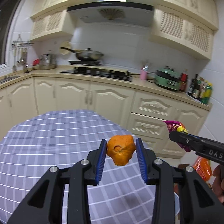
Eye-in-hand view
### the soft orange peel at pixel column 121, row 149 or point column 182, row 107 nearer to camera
soft orange peel at pixel column 121, row 149

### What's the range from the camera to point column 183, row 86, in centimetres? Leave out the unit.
101.8

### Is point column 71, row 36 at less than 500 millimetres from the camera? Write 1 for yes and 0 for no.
0

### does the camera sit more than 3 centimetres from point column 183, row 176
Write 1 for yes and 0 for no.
1

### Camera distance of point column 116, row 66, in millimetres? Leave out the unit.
1322

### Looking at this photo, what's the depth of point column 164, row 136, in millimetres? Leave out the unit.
981

